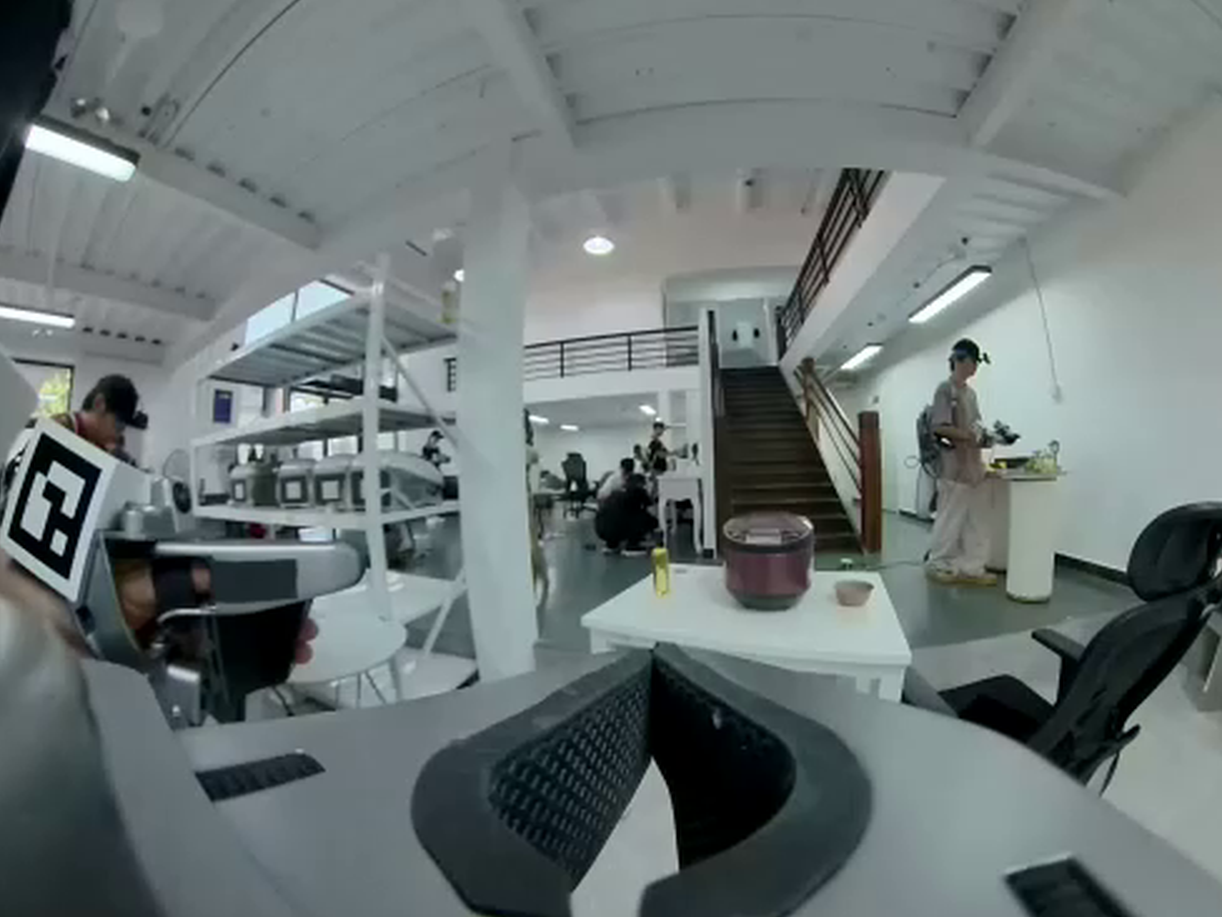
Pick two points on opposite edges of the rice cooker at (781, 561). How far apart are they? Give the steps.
Actual size ~ 22.8 cm
Edges: (724, 561), (812, 561)
Size in the image = 812 - 724 = 88 px
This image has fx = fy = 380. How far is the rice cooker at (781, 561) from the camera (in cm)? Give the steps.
Distance from the camera = focal length * actual size / size in the image = 380 * 22.8 / 88 = 98.5 cm
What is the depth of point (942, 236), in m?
2.26
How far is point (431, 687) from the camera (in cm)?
148.4
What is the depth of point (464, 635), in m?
1.96
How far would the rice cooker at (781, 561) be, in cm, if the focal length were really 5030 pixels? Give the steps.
Distance from the camera = focal length * actual size / size in the image = 5030 * 22.8 / 88 = 1303.2 cm
